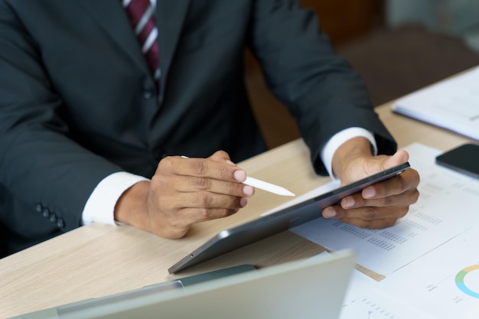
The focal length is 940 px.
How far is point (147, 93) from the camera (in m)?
1.106
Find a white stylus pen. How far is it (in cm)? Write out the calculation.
Location: (265, 186)
Edges: (181, 155), (294, 195)
Apparent span = √((294 − 181)² + (195 − 155)²) = 120 px
Actual span ≈ 10.6 cm
Depth = focal length × actual span ÷ apparent span = 940 × 10.6 ÷ 120 = 83.0 cm
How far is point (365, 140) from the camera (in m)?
1.009
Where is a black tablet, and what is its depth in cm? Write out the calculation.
Location: (278, 222)
Edges: (168, 270), (407, 164)
Apparent span = √((407 − 168)² + (270 − 164)²) = 261 px
Actual span ≈ 22.6 cm
Depth = focal length × actual span ÷ apparent span = 940 × 22.6 ÷ 261 = 81.4 cm
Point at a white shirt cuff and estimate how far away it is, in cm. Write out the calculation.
Location: (108, 197)
Edges: (83, 224), (129, 173)
Apparent span = √((129 − 83)² + (224 − 173)²) = 69 px
Actual span ≈ 6.9 cm
Depth = focal length × actual span ÷ apparent span = 940 × 6.9 ÷ 69 = 94.0 cm
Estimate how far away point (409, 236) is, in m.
0.881
